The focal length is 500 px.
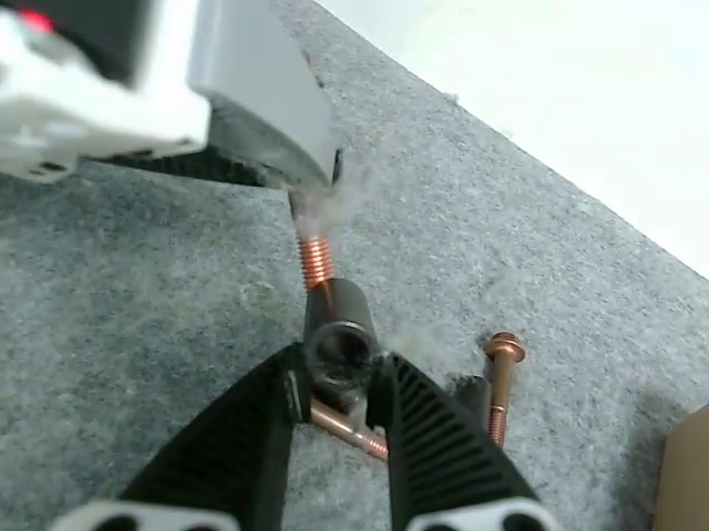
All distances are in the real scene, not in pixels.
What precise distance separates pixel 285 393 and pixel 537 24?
0.398 meters

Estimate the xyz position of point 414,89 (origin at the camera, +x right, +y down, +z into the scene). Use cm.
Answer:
(4.4, -16.2, 45.8)

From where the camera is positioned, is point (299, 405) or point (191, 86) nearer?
point (191, 86)

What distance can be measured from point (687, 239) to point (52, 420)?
0.438 m

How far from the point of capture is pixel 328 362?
11.8cm

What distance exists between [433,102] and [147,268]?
31.3 cm

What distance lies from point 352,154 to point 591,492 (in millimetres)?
247

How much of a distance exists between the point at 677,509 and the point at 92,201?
303 millimetres

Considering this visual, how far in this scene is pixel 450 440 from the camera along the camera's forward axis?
0.093 meters

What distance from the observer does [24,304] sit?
19.8cm

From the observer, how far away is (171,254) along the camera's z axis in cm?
23.8

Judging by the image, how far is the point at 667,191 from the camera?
0.398 metres

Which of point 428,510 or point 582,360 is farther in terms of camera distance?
point 582,360

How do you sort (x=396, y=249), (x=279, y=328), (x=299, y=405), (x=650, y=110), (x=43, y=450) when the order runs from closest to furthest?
1. (x=299, y=405)
2. (x=43, y=450)
3. (x=279, y=328)
4. (x=396, y=249)
5. (x=650, y=110)

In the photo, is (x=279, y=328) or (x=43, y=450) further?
(x=279, y=328)

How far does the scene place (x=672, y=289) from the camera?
0.377 metres

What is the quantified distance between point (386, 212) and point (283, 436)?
0.748 ft

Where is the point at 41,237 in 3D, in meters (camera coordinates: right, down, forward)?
(-0.143, -0.013, 0.220)

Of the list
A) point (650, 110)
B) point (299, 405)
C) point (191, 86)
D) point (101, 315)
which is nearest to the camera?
point (191, 86)

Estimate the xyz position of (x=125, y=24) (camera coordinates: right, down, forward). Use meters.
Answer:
(-0.031, -0.031, 0.065)

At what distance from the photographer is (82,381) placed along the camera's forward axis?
7.32 inches

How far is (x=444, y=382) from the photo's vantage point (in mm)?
244

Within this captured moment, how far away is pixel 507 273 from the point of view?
0.320 metres
